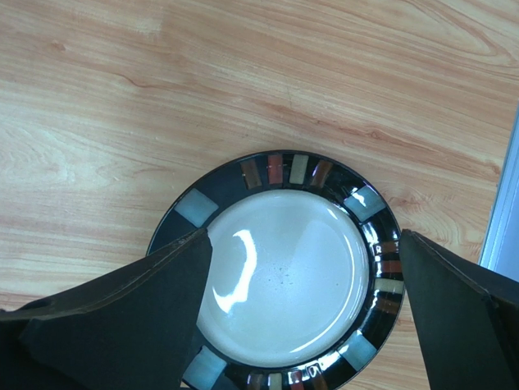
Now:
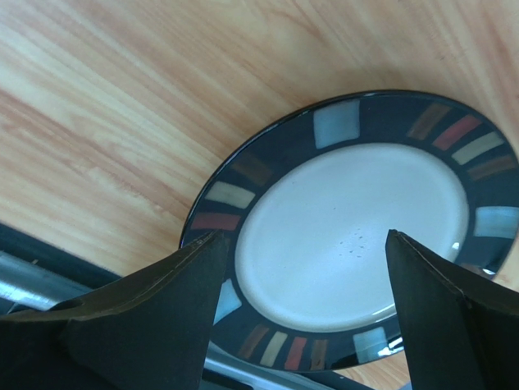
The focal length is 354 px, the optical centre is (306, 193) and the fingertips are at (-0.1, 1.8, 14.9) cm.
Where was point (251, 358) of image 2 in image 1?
out of view
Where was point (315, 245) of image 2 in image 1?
[251, 290]
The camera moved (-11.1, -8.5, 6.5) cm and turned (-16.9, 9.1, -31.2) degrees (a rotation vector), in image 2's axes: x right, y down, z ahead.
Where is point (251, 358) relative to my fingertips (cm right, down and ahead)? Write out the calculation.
In image 1: out of view, so can't triangulate
Estimated depth ~ 25.3 cm
Right of the camera = (x - centre x) * depth / focal length = (251 - 306) * 25.3 / 354 = -3.9 cm
Down from the camera = (y - centre y) * depth / focal length = (358 - 193) * 25.3 / 354 = 11.8 cm
From the fingertips = (right, down, depth) - fingertips = (-3.9, 11.8, 25.3) - (-0.1, 1.8, 14.9) = (-3.8, 10.0, 10.4) cm
Between the fingers? no
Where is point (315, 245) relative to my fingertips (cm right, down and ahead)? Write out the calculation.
In image 1: (251, 290)
Lens distortion: small
Corrected for the turn = (251, 290) rotated by (16.9, -9.1, 31.2) degrees = (180, 132)
Shift in x = 180 - 315 = -135 px
Pixels from centre = 180 - 306 = -126 px
Depth = (focal length * move right - pixels from centre * move ahead) / shift = (354 * (-11.1) - (-126) * 6.5) / (-135) = (-3929.4 - (-819)) / (-135) = -3110.4 / (-135) = 23.0 cm
Right of the camera = (x - centre x) * depth / focal length = (315 - 306) * 23.0 / 354 = 0.6 cm
Down from the camera = (y - centre y) * depth / focal length = (245 - 193) * 23.0 / 354 = 3.4 cm
From the fingertips = (right, down, depth) - fingertips = (0.6, 3.4, 23.0) - (-0.1, 1.8, 14.9) = (0.7, 1.6, 8.1) cm
Between the fingers? no
